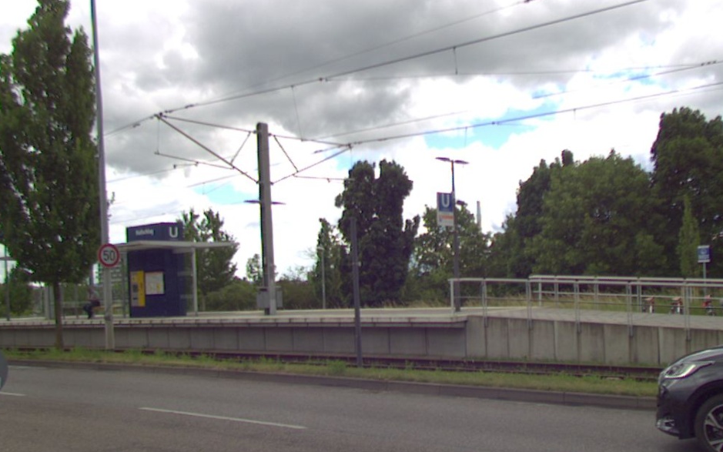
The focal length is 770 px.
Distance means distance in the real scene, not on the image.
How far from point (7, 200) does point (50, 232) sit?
1318 mm

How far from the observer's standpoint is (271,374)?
44.7 ft

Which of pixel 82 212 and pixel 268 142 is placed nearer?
pixel 82 212

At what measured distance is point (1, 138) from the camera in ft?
65.7

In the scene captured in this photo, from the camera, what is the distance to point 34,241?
2021cm

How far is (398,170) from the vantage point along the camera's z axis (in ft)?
176

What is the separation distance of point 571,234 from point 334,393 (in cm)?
3061

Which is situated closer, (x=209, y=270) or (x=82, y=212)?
(x=82, y=212)

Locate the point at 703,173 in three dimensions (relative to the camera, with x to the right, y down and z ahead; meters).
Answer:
(16.83, -2.50, 37.83)

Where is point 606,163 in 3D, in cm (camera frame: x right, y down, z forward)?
(1250, -308, 3934)

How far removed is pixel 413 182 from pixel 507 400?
142ft

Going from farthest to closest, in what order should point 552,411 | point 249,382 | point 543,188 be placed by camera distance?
point 543,188 > point 249,382 > point 552,411

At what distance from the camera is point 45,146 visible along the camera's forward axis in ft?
66.9

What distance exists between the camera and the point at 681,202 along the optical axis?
38.0 m

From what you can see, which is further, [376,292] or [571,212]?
[376,292]

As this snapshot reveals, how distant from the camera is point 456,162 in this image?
71.8 ft

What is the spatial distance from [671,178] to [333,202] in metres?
22.9

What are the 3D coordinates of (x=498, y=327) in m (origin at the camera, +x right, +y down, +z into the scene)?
(3.33, 2.40, 18.47)

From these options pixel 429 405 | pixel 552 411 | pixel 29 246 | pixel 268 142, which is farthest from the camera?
pixel 268 142

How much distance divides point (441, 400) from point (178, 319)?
16984mm

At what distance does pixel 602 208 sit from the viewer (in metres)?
39.6

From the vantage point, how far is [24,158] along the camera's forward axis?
66.4ft

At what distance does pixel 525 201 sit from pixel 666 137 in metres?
8.85
